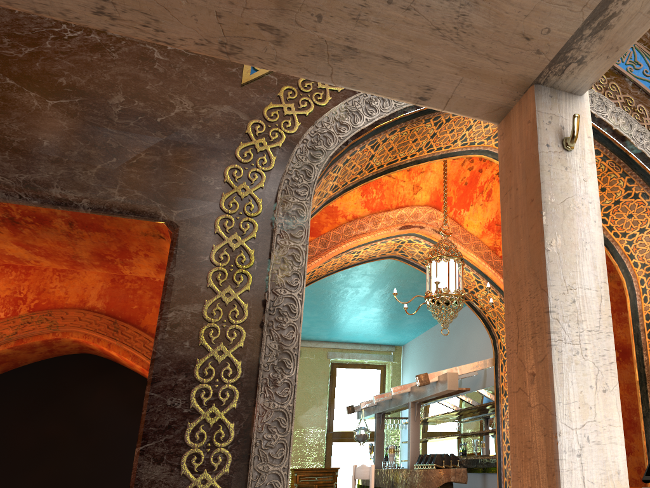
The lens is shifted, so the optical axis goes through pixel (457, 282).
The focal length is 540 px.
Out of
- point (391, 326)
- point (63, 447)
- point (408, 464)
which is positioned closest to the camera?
point (63, 447)

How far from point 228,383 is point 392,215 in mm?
4465

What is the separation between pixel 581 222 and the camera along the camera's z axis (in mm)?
1617

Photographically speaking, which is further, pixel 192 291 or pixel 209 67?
pixel 209 67

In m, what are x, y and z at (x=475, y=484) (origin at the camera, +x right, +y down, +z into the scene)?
(0.44, 3.74, 10.04)

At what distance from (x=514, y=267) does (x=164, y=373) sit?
7.35ft

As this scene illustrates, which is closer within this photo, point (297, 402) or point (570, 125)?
point (570, 125)

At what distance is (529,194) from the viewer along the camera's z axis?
1653mm

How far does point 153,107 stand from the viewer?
3.35 m

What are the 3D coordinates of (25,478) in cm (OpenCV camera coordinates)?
(-449, 206, 570)

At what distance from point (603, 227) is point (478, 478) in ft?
19.6

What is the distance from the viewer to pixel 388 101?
395 centimetres

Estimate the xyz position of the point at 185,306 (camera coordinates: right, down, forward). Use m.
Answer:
(-1.54, 0.14, 3.09)

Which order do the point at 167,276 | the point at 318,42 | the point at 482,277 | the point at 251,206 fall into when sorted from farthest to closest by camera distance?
the point at 482,277
the point at 251,206
the point at 167,276
the point at 318,42

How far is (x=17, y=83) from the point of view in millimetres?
3088

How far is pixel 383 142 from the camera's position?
4.35m

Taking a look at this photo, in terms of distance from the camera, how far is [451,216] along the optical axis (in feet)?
25.0

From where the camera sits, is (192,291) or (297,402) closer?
(192,291)

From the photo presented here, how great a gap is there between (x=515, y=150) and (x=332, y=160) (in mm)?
2315

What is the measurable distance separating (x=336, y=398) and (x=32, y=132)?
11797mm

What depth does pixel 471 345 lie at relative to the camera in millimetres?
10897

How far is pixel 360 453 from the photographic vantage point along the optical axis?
13974 millimetres

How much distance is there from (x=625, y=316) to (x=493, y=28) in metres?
7.61
